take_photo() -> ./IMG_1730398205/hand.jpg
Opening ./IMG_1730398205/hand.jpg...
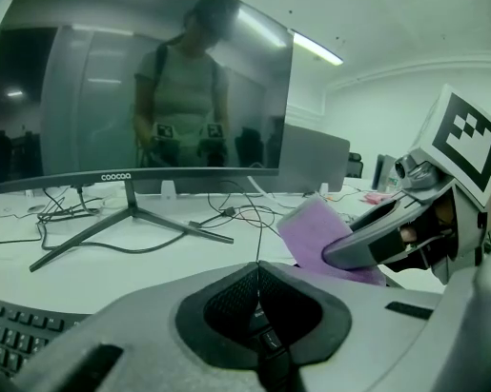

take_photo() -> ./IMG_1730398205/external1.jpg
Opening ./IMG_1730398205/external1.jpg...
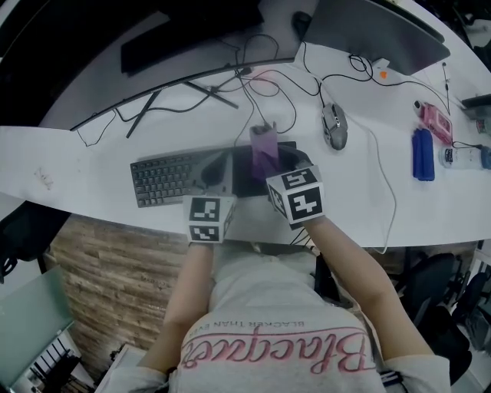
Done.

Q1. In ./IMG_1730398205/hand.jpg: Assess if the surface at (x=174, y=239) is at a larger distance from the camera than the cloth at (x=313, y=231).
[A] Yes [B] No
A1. [A] Yes

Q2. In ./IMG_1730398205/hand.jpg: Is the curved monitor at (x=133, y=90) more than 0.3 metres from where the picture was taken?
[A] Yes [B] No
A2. [B] No

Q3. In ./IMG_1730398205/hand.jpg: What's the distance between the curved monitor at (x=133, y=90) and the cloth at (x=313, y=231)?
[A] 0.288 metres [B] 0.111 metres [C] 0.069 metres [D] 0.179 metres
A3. [A] 0.288 metres

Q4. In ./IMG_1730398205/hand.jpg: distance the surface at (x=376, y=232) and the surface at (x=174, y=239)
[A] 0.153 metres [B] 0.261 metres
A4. [B] 0.261 metres

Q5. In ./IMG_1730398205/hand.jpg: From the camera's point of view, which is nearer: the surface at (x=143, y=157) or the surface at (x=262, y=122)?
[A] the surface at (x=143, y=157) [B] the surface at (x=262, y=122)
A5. [A] the surface at (x=143, y=157)

